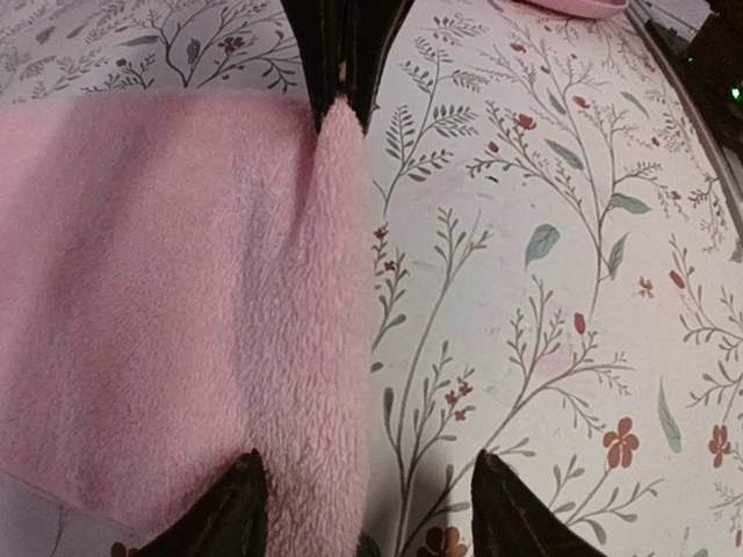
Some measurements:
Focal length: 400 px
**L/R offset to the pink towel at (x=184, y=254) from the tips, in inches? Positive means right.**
-2.3

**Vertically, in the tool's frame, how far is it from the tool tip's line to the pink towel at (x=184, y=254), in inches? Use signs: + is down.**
-1.7

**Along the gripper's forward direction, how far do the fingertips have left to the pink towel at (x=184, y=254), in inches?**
1.7

